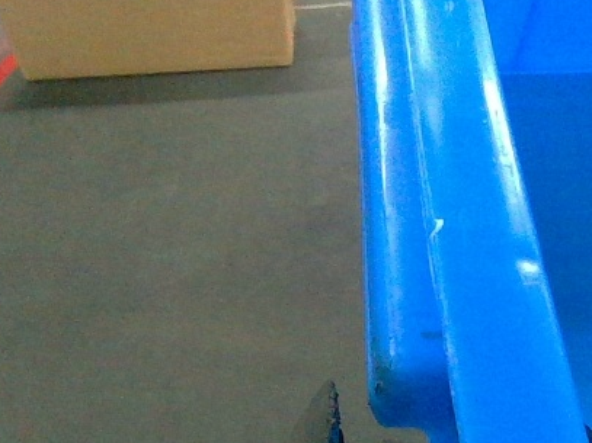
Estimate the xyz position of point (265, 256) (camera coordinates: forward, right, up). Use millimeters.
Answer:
(605, -30, -36)

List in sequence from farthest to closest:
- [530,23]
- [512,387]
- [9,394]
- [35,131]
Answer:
[35,131] > [9,394] > [530,23] > [512,387]

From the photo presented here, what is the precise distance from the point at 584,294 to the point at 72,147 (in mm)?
811

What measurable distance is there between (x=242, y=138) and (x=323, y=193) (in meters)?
0.209

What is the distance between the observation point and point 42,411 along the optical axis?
467 millimetres

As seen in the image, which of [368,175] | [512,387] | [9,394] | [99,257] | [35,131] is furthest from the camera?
[35,131]

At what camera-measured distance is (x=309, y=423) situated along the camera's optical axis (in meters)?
0.090

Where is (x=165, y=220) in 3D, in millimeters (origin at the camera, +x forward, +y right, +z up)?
(725, -154, 0)

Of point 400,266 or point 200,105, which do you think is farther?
point 200,105

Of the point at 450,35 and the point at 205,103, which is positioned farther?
the point at 205,103

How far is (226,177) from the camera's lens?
76.8 cm

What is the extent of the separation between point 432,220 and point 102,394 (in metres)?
0.454

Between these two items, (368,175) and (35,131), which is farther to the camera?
(35,131)

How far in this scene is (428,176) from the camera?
0.084 meters

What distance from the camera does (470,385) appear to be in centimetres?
6.4

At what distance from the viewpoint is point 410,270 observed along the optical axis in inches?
3.17

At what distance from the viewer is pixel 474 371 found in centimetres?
6.5

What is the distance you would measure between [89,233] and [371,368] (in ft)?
2.221

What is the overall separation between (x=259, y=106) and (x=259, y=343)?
0.518 metres

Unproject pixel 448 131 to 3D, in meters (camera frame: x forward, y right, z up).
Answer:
(0.089, 0.023, 0.014)

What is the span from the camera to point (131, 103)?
103.0 cm

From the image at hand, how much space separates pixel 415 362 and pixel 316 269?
490 mm

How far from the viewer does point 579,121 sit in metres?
0.290
